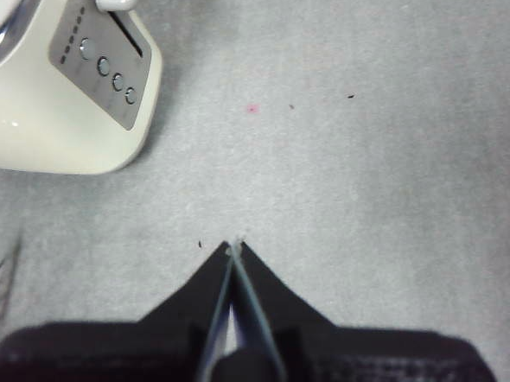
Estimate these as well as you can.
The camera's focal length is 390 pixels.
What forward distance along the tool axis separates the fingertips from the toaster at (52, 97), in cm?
13.3 cm

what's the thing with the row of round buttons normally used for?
browning slices of bread

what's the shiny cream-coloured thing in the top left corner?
a toaster

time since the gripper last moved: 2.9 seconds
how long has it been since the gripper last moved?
2.9 seconds

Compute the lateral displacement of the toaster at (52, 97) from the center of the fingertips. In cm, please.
left 11.8 cm

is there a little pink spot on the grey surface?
yes, there's a small pink spot on it.

